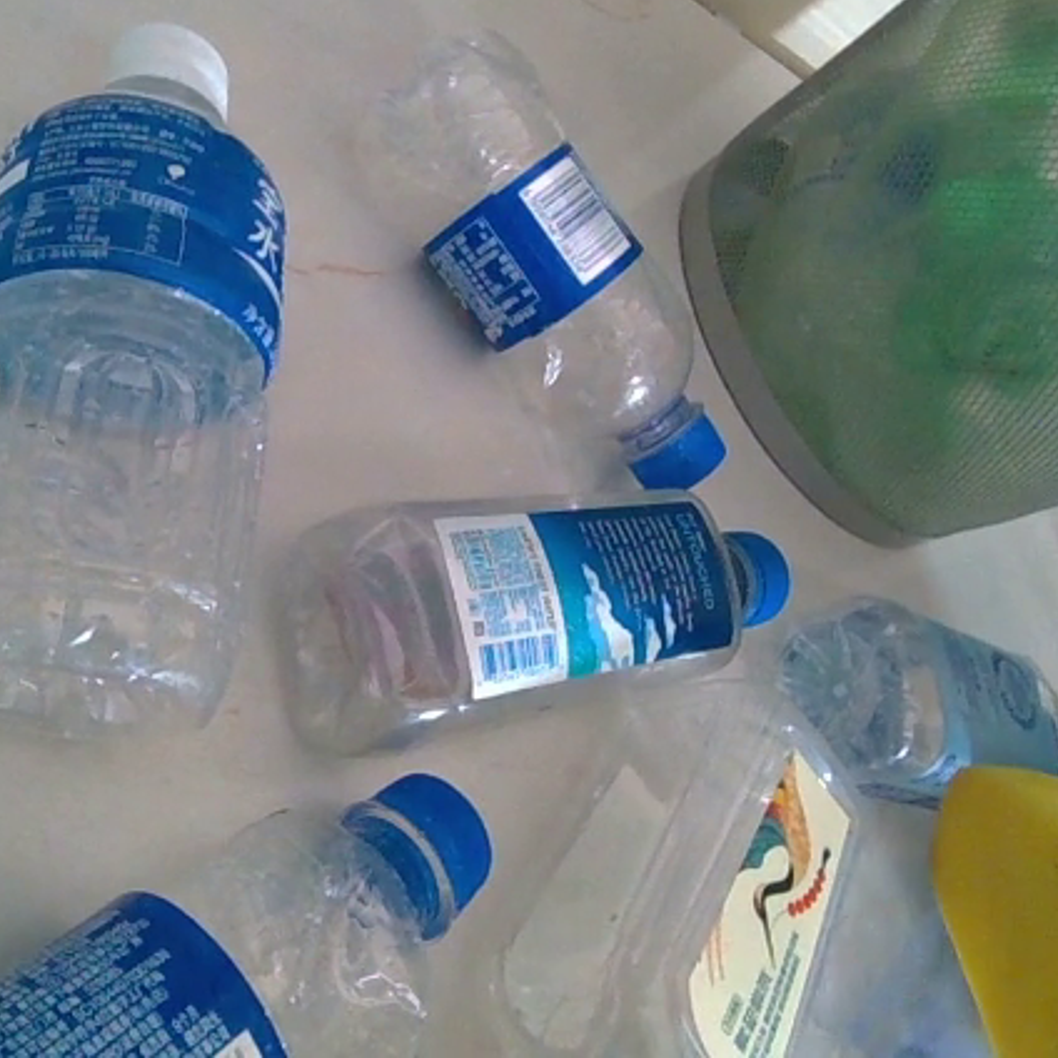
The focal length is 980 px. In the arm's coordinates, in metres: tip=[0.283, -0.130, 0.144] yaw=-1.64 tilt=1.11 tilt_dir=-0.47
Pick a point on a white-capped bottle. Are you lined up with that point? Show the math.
White-capped bottle: pixel (113, 397)
Where the gripper would land if lowered straight down: (70, 909)
Gap right in the image ~ -0.019 m, ignoring height (the point only appears right of the landing spot because of the viewpoint)
Gap up in the image ~ 0.079 m
Image right, in the arm's axes = (cos(yaw), sin(yaw)) = (cos(-1.64), sin(-1.64)) = (-0.069, -0.998)
Image up, in the arm's axes = (-sin(yaw), cos(yaw)) = (0.998, -0.069)
Move = gap right * image right + gap up * image up = -0.019 * (-0.069, -0.998) + 0.079 * (0.998, -0.069) = (0.080, 0.014) m
New position = tip + move = (0.283, -0.130) + (0.080, 0.014) = (0.363, -0.116) m
Distance to move = sqrt(0.080**2 + 0.014**2) = 0.081 m
Lined up (within 0.02 m)? 0.081 >= 0.02, so no
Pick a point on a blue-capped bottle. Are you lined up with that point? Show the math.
Blue-capped bottle: pixel (250, 934)
Where the gripper would land if lowered straight down: (70, 909)
Gap right in the image ~ 0.022 m
Gap up in the image ~ -0.003 m
Image right, in the arm's axes = (cos(yaw), sin(yaw)) = (cos(-1.64), sin(-1.64)) = (-0.069, -0.998)
Image up, in the arm's axes = (-sin(yaw), cos(yaw)) = (0.998, -0.069)
Move = gap right * image right + gap up * image up = 0.022 * (-0.069, -0.998) + (-0.003) * (0.998, -0.069) = (-0.005, -0.022) m
New position = tip + move = (0.283, -0.130) + (-0.005, -0.022) = (0.278, -0.152) m
Distance to move = sqrt((-0.005)**2 + (-0.022)**2) = 0.023 m
Lined up (within 0.02 m)? 0.023 >= 0.02, so no
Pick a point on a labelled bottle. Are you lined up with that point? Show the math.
Labelled bottle: pixel (525, 610)
Where the gripper would land if lowered straight down: (70, 909)
Gap right in the image ~ 0.084 m
Gap up in the image ~ 0.065 m
Image right, in the arm's axes = (cos(yaw), sin(yaw)) = (cos(-1.64), sin(-1.64)) = (-0.069, -0.998)
Image up, in the arm's axes = (-sin(yaw), cos(yaw)) = (0.998, -0.069)
Move = gap right * image right + gap up * image up = 0.084 * (-0.069, -0.998) + 0.065 * (0.998, -0.069) = (0.059, -0.088) m
New position = tip + move = (0.283, -0.130) + (0.059, -0.088) = (0.342, -0.218) m
Distance to move = sqrt(0.059**2 + (-0.088)**2) = 0.106 m
Lined up (within 0.02 m)? 0.106 >= 0.02, so no
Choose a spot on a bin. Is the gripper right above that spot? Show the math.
Bin: pixel (974, 235)
Where the gripper would land if lowered straight down: (70, 909)
Gap right in the image ~ 0.240 m
Gap up in the image ~ 0.215 m
Image right, in the arm's axes = (cos(yaw), sin(yaw)) = (cos(-1.64), sin(-1.64)) = (-0.069, -0.998)
Image up, in the arm's axes = (-sin(yaw), cos(yaw)) = (0.998, -0.069)
Move = gap right * image right + gap up * image up = 0.240 * (-0.069, -0.998) + 0.215 * (0.998, -0.069) = (0.198, -0.254) m
New position = tip + move = (0.283, -0.130) + (0.198, -0.254) = (0.481, -0.384) m
Distance to move = sqrt(0.198**2 + (-0.254)**2) = 0.322 m
Lined up (within 0.02 m)? 0.322 >= 0.02, so no
